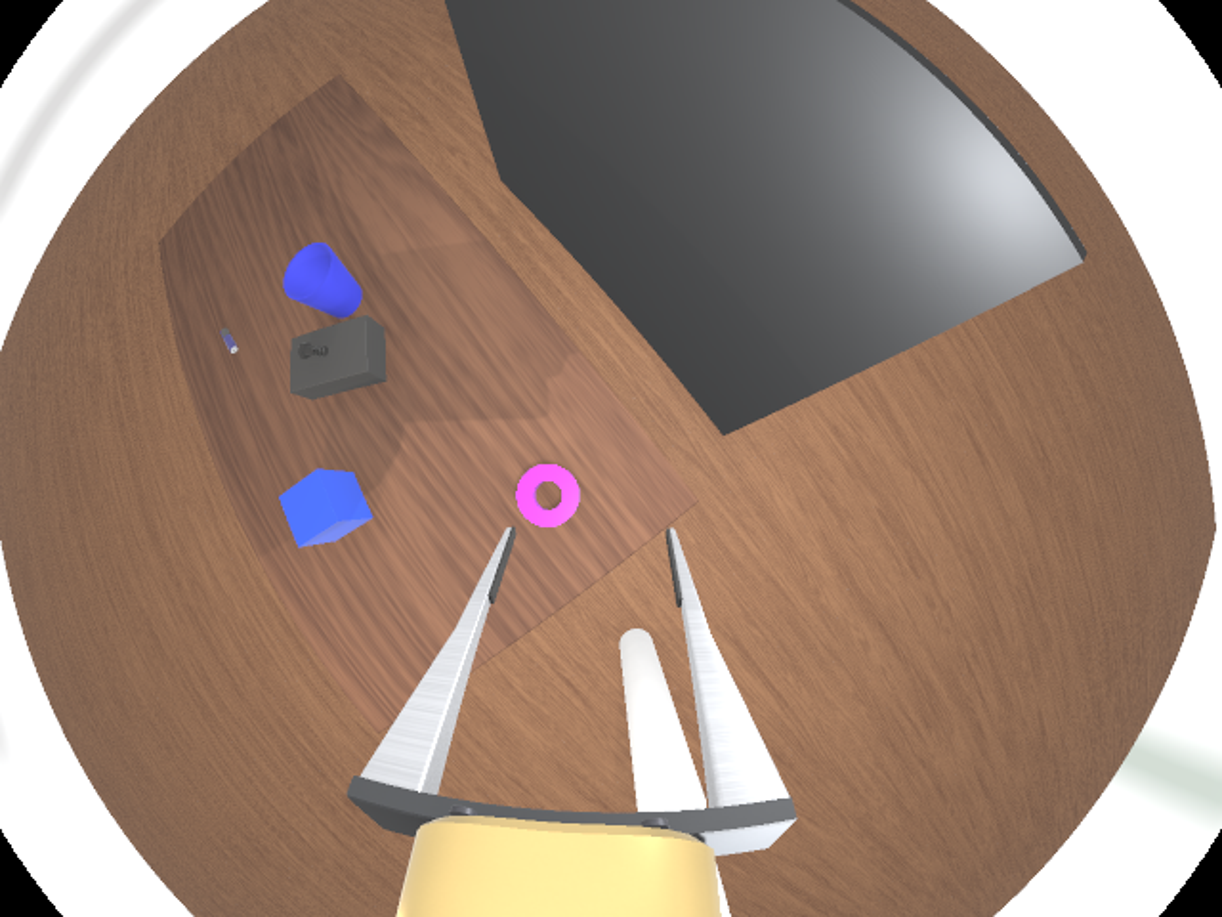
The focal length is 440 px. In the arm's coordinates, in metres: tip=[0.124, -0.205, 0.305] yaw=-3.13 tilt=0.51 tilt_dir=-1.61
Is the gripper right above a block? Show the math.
Block: pixel (325, 507)
Where the gripper would land: (598, 505)
Offset right in the picture ≈ -0.291 m
Offset up in the picture ≈ -0.006 m
Picture right, in the arm's axes = (cos(yaw), sin(yaw)) = (cos(-3.13), sin(-3.13)) = (-1.000, -0.012)
Picture up, in the arm's axes = (-sin(yaw), cos(yaw)) = (0.012, -1.000)
Move = offset right * picture right + offset up * picture up = -0.291 * (-1.000, -0.012) + (-0.006) * (0.012, -1.000) = (0.291, 0.009) m
Target = tip + move = (0.124, -0.205) + (0.291, 0.009) = (0.415, -0.196) m
Length of the move = sqrt(0.291^2 + 0.009^2) = 0.291 m
Lined up (within 0.02 m)? 0.291 >= 0.02, so no
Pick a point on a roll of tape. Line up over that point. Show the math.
Roll of tape: pixel (531, 503)
Where the gripper would land: (598, 505)
Offset right in the picture ≈ -0.071 m
Offset up in the picture ≈ 0.003 m
Picture right, in the arm's axes = (cos(yaw), sin(yaw)) = (cos(-3.13), sin(-3.13)) = (-1.000, -0.012)
Picture up, in the arm's axes = (-sin(yaw), cos(yaw)) = (0.012, -1.000)
Move = offset right * picture right + offset up * picture up = -0.071 * (-1.000, -0.012) + 0.003 * (0.012, -1.000) = (0.071, -0.002) m
Target = tip + move = (0.124, -0.205) + (0.071, -0.002) = (0.195, -0.207) m
Length of the move = sqrt(0.071^2 + (-0.002)^2) = 0.071 m
Lined up before moving (within 0.02 m)? 0.071 >= 0.02, so no
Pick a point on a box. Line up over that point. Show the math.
Box: pixel (342, 362)
Where the gripper would land: (598, 505)
Offset right in the picture ≈ -0.298 m
Offset up in the picture ≈ 0.161 m
Picture right, in the arm's axes = (cos(yaw), sin(yaw)) = (cos(-3.13), sin(-3.13)) = (-1.000, -0.012)
Picture up, in the arm's axes = (-sin(yaw), cos(yaw)) = (0.012, -1.000)
Move = offset right * picture right + offset up * picture up = -0.298 * (-1.000, -0.012) + 0.161 * (0.012, -1.000) = (0.300, -0.157) m
Target = tip + move = (0.124, -0.205) + (0.300, -0.157) = (0.424, -0.362) m
Length of the move = sqrt(0.300^2 + (-0.157)^2) = 0.339 m
Lined up before moving (within 0.02 m)? 0.339 >= 0.02, so no
